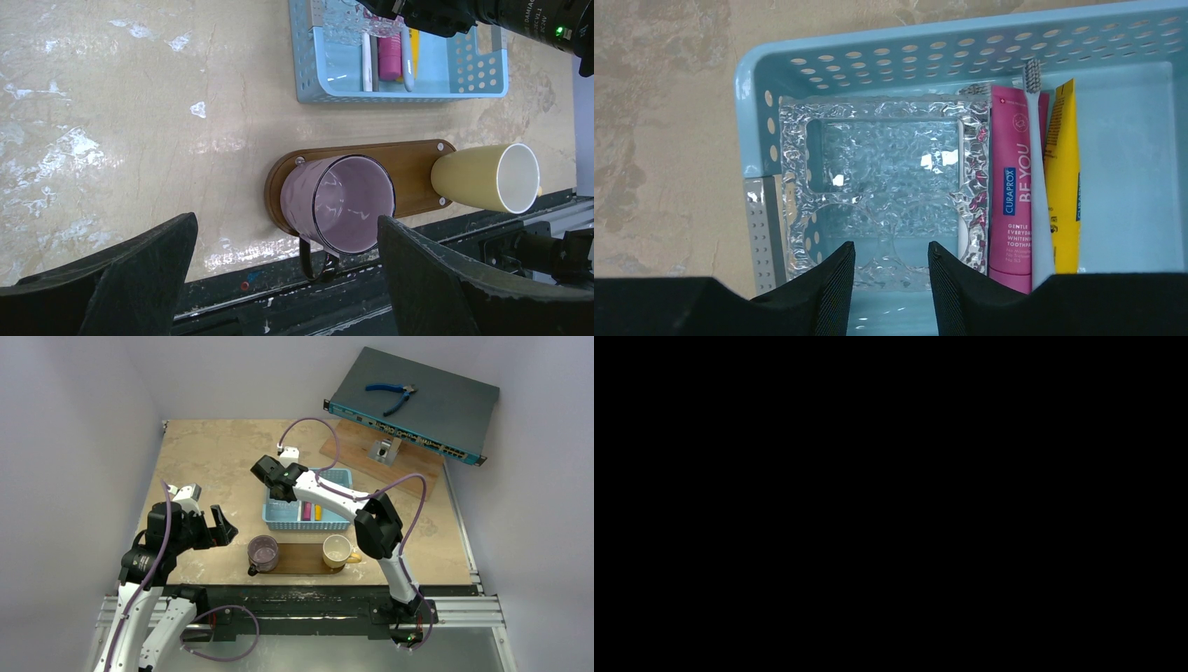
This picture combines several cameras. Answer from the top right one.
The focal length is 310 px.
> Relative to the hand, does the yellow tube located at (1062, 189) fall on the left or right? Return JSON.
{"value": "right"}
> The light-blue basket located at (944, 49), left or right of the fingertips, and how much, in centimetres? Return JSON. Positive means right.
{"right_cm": 3.0}
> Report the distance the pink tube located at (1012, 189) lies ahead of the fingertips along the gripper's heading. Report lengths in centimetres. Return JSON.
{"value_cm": 5.7}
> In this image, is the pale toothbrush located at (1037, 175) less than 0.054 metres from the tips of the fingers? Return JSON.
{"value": false}
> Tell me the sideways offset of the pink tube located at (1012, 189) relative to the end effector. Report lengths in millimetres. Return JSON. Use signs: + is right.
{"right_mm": 81}
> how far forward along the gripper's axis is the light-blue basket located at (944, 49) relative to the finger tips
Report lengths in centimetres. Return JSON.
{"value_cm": 8.2}
